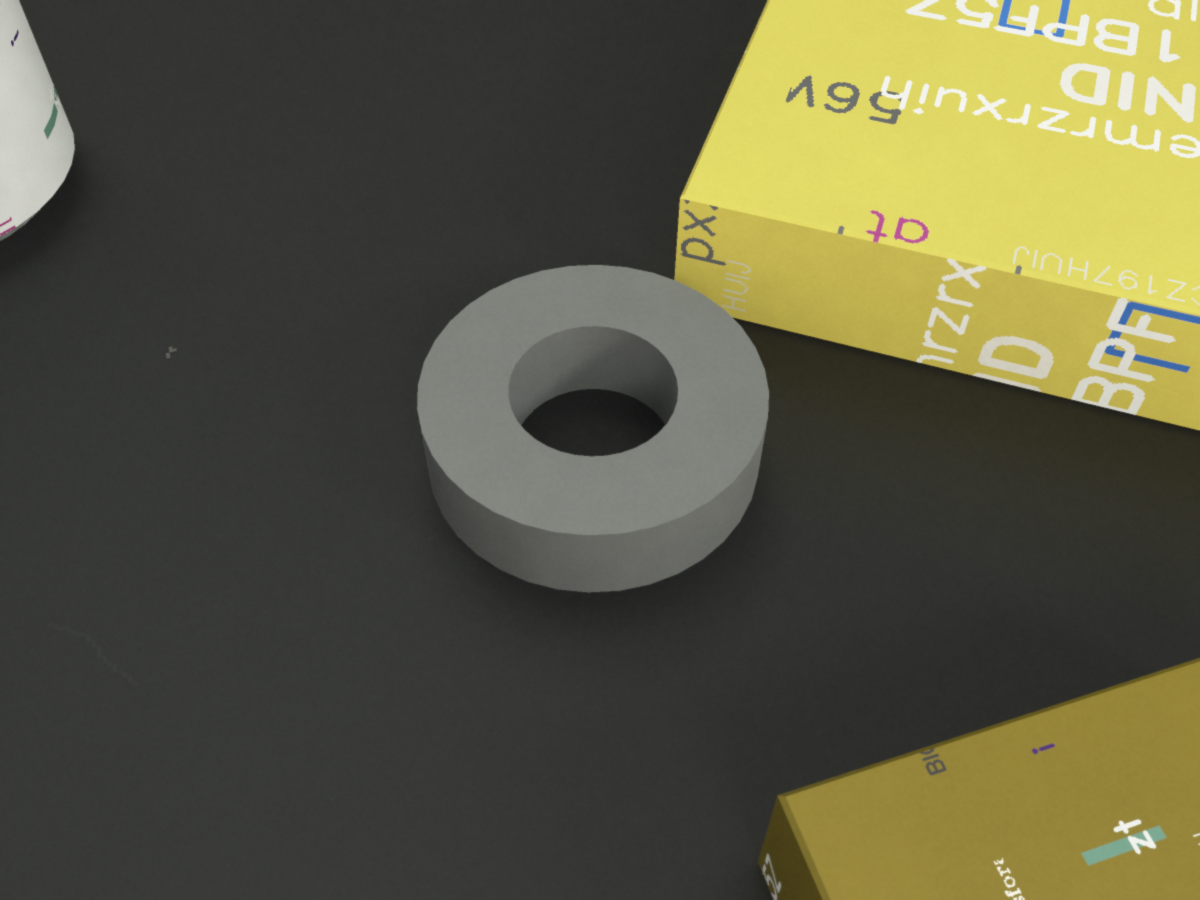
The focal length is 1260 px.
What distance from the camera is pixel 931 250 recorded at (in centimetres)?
24.2

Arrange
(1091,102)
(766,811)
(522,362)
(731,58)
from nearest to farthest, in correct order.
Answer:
1. (766,811)
2. (522,362)
3. (1091,102)
4. (731,58)

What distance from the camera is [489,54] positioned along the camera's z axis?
13.04 inches

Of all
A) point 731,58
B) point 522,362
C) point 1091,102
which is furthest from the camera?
point 731,58

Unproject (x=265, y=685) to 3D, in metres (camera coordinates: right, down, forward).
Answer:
(-0.059, 0.041, 0.220)

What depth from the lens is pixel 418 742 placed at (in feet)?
0.70

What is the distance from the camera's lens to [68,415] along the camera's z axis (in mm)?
257

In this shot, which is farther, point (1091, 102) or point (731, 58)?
point (731, 58)

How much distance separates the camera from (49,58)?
0.33 meters

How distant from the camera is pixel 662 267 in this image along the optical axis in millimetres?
283

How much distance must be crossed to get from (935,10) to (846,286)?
8.1 centimetres

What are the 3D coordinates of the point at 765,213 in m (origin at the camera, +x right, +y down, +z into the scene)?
(0.033, -0.047, 0.248)

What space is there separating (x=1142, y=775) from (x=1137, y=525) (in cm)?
7.3

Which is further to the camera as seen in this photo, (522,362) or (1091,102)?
(1091,102)

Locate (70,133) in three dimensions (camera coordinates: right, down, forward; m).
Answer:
(-0.125, -0.075, 0.298)

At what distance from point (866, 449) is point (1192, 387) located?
0.06 meters

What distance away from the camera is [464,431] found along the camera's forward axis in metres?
0.23

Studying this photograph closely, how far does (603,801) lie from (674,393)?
7.8 cm

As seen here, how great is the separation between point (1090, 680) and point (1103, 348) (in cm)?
6.6

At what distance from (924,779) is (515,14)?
0.24 m

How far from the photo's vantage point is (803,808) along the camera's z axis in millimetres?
177

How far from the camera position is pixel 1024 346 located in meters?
0.25
